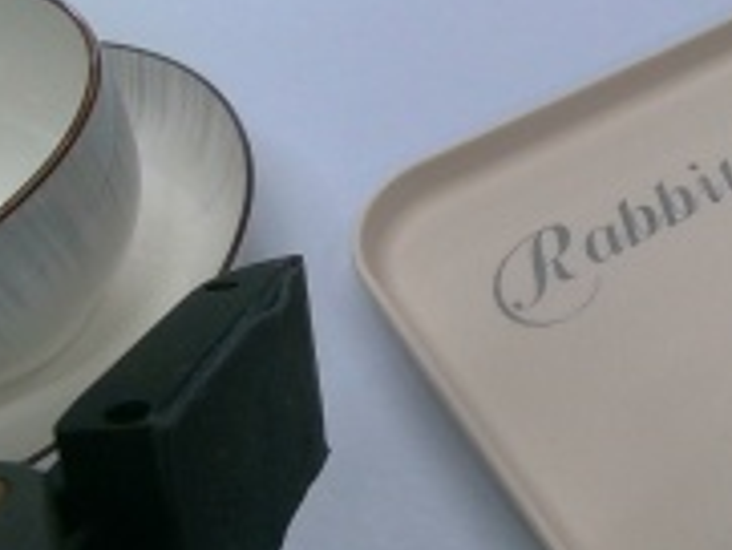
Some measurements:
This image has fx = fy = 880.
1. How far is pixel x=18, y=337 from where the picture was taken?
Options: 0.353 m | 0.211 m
0.211 m
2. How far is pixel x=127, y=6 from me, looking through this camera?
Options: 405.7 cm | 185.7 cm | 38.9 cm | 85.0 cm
38.9 cm
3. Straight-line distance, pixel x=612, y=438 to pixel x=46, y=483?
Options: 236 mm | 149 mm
149 mm
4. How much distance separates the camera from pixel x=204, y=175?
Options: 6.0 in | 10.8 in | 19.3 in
10.8 in
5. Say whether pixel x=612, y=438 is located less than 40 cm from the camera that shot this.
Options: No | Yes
Yes
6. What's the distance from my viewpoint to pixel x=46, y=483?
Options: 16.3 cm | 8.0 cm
8.0 cm
